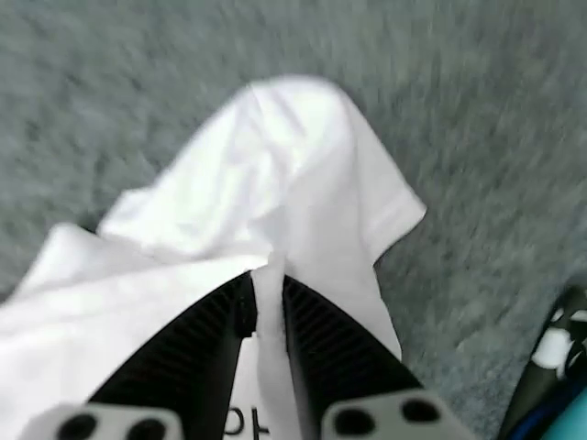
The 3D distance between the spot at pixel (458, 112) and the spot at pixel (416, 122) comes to 20 mm.
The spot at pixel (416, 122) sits 195 mm from the camera.
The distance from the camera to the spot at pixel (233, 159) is 165 mm.
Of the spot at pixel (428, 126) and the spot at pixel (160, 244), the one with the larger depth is the spot at pixel (428, 126).
